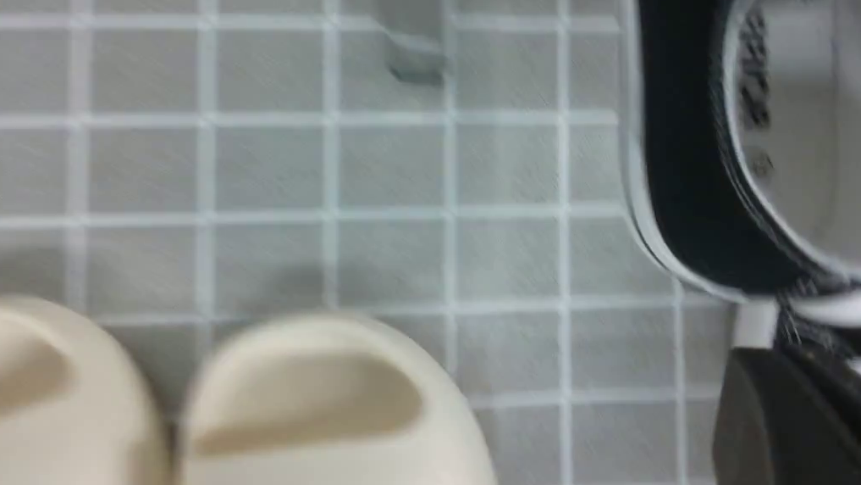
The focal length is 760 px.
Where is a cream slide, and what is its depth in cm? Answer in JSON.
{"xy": [331, 431], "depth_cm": 26.5}
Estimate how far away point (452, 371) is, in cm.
31.1
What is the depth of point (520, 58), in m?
0.320
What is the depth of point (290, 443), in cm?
25.9
